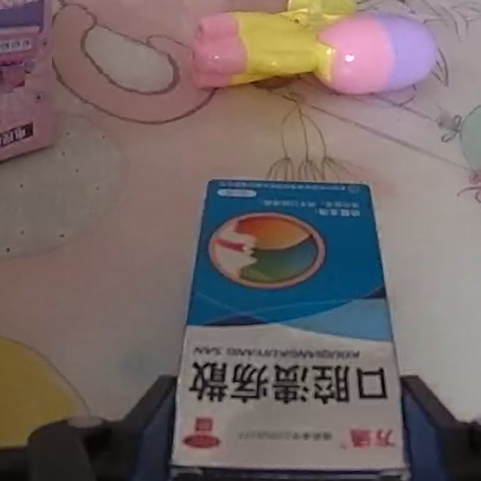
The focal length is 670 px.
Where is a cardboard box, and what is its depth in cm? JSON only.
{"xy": [289, 386], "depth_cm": 12.5}
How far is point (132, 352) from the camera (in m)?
0.181
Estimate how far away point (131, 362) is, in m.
0.179
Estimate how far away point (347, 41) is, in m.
0.292
